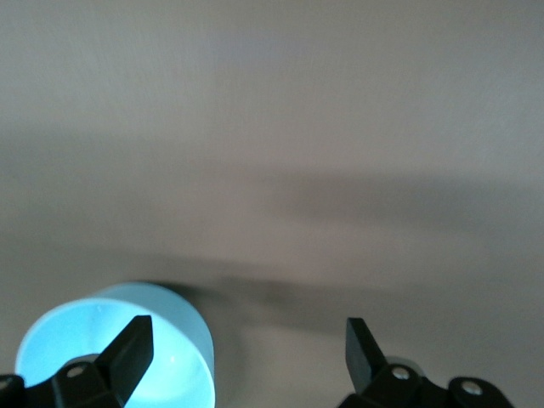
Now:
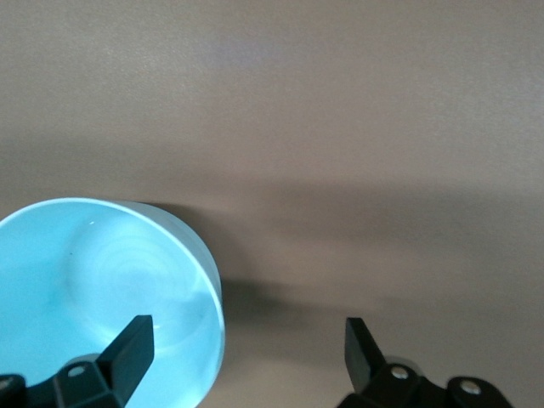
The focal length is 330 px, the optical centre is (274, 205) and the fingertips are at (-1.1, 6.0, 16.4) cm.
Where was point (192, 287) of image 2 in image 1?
[188, 347]
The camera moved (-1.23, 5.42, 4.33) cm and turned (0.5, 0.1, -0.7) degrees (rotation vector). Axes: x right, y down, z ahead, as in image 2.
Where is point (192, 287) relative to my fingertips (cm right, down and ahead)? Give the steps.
Match in image 1: (188, 347)
Lens distortion: small
Without the rotation = (188, 347) rotated by (-0.5, -0.1, 0.7) degrees = (185, 349)
Parallax in y = 349 - 287 = 62 px
Pixels from centre = 349 - 205 = 144 px
Depth = (focal length × move down - pixels from centre × move ahead) / parallax = (330 × 5.42 - 144 × 4.33) / 62 = (1788.6 - 623.52) / 62 = 1165.08 / 62 = 18.8 cm
Right of the camera = (x - centre x) × depth / focal length = (192 - 274) × 18.8 / 330 = -4.7 cm
Down from the camera = (y - centre y) × depth / focal length = (287 - 205) × 18.8 / 330 = 4.7 cm
From the fingertips = (right, down, depth) - fingertips = (-4.7, 4.7, 18.8) - (-1.1, 6.0, 16.4) = (-3.6, -1.3, 2.4) cm
Would closing now pinch that exact spot? no
